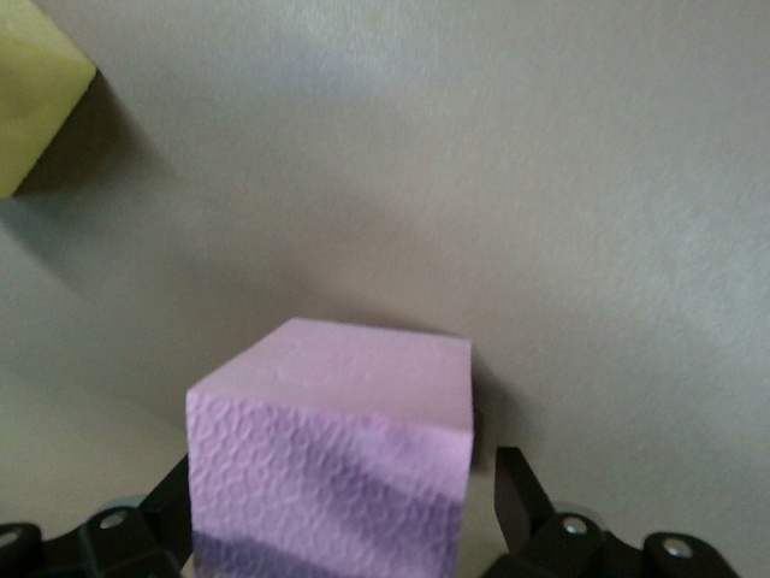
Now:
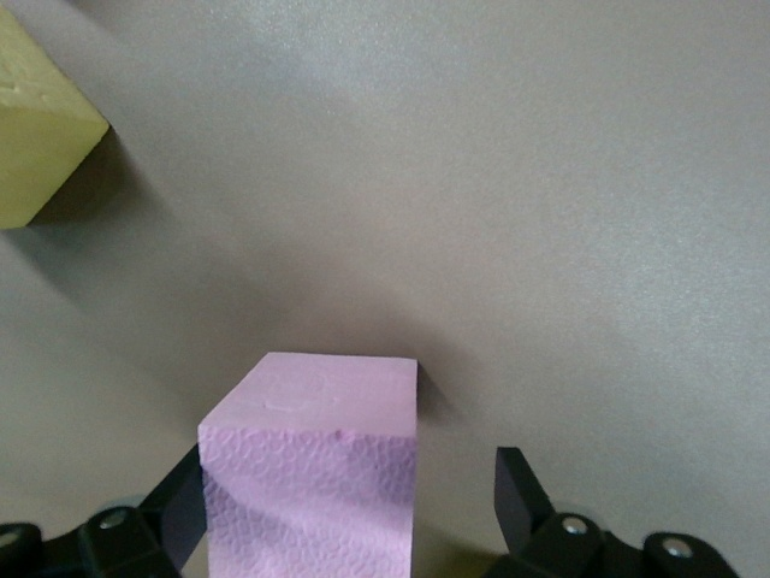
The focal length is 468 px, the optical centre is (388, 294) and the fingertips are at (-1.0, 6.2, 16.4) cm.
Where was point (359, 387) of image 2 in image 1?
[397, 364]
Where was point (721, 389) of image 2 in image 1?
out of view
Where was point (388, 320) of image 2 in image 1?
[435, 293]
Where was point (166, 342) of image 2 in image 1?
[174, 327]
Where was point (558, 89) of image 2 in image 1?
out of view
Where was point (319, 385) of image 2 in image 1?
[348, 359]
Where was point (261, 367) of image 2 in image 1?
[280, 334]
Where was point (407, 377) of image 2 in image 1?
[458, 357]
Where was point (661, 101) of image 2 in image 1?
out of view
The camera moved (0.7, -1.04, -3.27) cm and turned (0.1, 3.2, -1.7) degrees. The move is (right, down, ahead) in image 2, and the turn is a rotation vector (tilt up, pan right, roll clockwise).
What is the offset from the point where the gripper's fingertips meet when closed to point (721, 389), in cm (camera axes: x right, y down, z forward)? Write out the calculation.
In image 1: out of view, so can't triangulate
Depth by eye ≈ 17.3 cm
Right of the camera ≈ 12.5 cm
Down from the camera ≈ 3.6 cm
From the fingertips = (right, down, depth) − fingertips = (12.5, 3.6, 17.3) − (-1.0, 6.2, 16.4) = (13.5, -2.6, 0.9) cm
Between the fingers? no
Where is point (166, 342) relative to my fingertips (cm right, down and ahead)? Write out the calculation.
In image 1: (174, 327)
Lens distortion: small
With the camera's turn undone = (174, 327) rotated by (-0.1, -3.2, 1.7) degrees = (141, 322)
Parallax in x = 141 − 166 = -25 px
Pixels from centre = 141 − 388 = -247 px
Depth = (focal length × move right − pixels from centre × move ahead) / parallax = (468 × 0.7 − (-247) × (-3.27)) / (-25) = (327.6 − 807.69) / (-25) = -480.09 / (-25) = 19.2 cm
Right of the camera = (x − centre x) × depth / focal length = (166 − 388) × 19.2 / 468 = -9.1 cm
Down from the camera = (y − centre y) × depth / focal length = (342 − 294) × 19.2 / 468 = 2.0 cm
From the fingertips = (right, down, depth) − fingertips = (-9.1, 2.0, 19.2) − (-1.0, 6.2, 16.4) = (-8.1, -4.2, 2.8) cm
Between the fingers? no
